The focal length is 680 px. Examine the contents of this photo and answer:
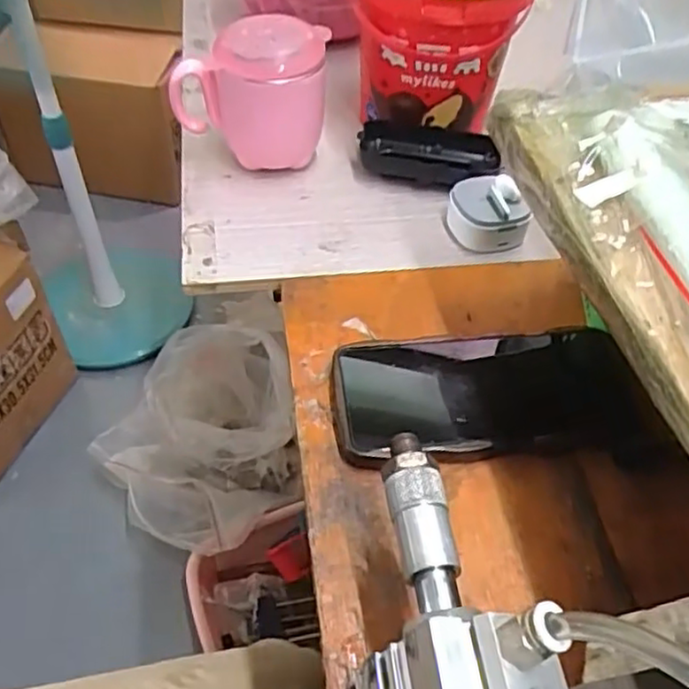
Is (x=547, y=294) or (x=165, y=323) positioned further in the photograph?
(x=165, y=323)

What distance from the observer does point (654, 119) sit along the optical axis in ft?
1.031

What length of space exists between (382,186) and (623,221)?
0.904ft

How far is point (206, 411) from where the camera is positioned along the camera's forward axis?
3.717ft

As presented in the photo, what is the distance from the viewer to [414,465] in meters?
0.277

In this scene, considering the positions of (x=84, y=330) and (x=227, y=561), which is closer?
(x=227, y=561)

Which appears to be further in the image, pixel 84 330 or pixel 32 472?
pixel 84 330

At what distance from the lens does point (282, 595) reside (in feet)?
3.212

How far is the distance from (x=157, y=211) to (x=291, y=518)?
87.8 centimetres

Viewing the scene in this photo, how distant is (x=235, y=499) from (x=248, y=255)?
0.689 metres

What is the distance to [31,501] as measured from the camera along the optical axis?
1.152 m

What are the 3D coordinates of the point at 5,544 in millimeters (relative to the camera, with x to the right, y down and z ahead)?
(-550, 324, 1107)

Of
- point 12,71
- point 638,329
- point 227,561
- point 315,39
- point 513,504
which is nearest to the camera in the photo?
point 638,329

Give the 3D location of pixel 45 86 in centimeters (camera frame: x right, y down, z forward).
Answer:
(-45.7, -39.5, 104.1)

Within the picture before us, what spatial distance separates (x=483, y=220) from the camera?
46.7 centimetres

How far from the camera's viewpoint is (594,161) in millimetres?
299

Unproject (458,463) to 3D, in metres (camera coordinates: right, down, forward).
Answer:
(0.060, 0.063, 0.360)

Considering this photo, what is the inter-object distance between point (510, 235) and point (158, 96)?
1185 millimetres

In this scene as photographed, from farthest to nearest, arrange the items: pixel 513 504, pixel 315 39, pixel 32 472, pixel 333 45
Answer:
pixel 32 472
pixel 333 45
pixel 315 39
pixel 513 504

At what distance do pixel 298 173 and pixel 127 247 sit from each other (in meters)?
1.169

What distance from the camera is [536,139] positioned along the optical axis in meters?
0.326

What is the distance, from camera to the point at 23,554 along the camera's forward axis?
1.098 m

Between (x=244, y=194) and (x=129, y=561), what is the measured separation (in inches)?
30.83
